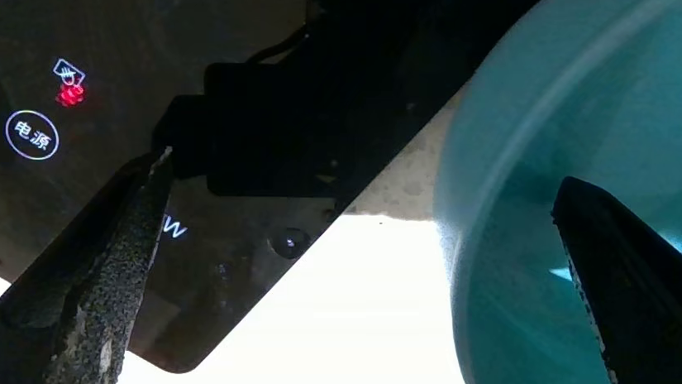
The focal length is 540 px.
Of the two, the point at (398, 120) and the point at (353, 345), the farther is the point at (353, 345).
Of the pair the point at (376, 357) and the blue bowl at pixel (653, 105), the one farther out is the point at (376, 357).
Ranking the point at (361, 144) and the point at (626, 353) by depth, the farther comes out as the point at (361, 144).
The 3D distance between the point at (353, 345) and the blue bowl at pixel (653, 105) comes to 9.8cm.
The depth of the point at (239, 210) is 13.6cm.
